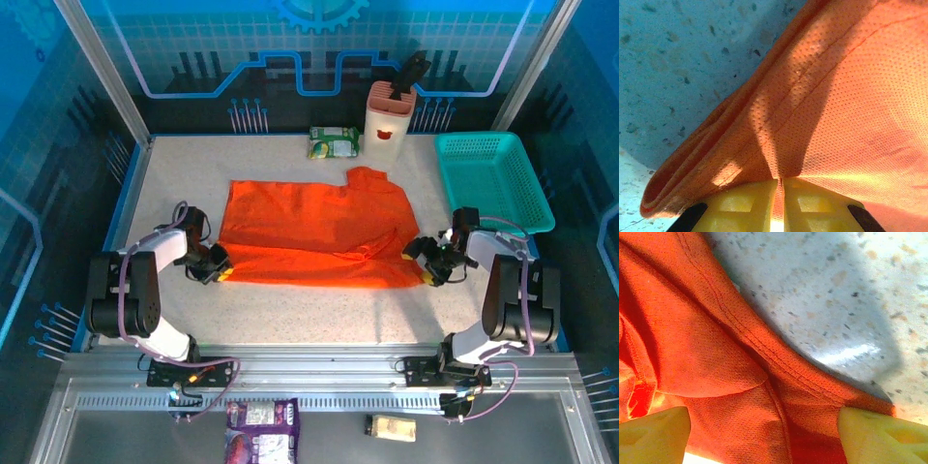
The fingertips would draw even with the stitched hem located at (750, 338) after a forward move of 16 millimeters.
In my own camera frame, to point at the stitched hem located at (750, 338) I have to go up.
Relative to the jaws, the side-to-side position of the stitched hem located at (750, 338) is 6 millimeters to the left.
